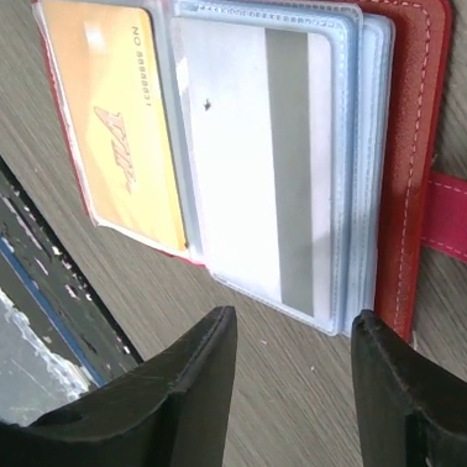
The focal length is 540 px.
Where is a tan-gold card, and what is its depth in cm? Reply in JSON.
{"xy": [101, 41], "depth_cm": 17.0}
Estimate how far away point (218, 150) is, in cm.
15.8
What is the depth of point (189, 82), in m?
0.152
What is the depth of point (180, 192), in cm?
17.9
